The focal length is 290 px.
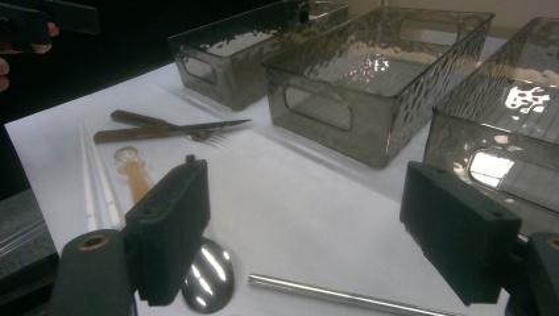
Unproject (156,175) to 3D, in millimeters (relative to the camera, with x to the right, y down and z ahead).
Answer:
(-130, 19, 302)

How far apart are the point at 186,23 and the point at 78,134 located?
0.975 metres

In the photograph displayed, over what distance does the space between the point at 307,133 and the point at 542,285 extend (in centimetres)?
26.6

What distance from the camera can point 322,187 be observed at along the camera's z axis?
26.1 cm

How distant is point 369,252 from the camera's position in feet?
0.676

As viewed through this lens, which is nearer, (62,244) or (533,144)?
(533,144)

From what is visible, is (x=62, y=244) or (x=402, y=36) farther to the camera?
(x=402, y=36)

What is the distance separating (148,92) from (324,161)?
336 millimetres

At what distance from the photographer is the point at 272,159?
0.987 feet

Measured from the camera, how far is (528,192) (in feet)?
0.608

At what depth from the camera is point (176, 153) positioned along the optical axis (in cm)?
32.9

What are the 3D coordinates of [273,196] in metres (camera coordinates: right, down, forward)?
(-0.005, 0.035, 0.259)

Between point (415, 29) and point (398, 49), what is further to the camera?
point (398, 49)

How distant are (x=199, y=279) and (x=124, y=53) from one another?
3.883 ft

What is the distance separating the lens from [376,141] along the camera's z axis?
0.253 meters

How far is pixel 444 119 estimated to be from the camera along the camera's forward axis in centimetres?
19.7

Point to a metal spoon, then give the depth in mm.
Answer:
[207, 273], 198 mm

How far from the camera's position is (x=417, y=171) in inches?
3.32
